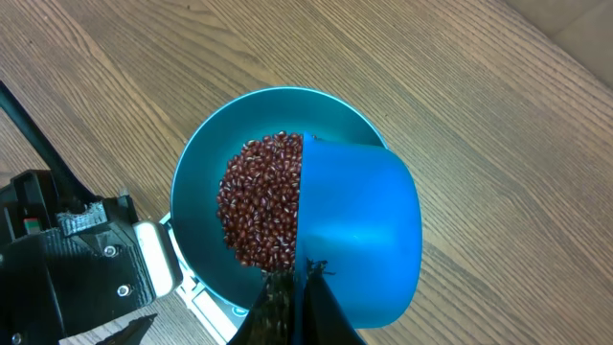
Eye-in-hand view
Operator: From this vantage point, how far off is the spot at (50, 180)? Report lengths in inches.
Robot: Around 7.4 in
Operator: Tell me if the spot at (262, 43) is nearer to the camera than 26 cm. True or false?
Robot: False
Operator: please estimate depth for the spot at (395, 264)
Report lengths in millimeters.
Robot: Around 103 mm
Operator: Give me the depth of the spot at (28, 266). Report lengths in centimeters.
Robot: Around 14.9 cm
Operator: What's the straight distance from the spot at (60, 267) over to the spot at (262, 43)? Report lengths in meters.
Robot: Around 0.293 m
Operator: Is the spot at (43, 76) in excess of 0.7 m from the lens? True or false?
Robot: False
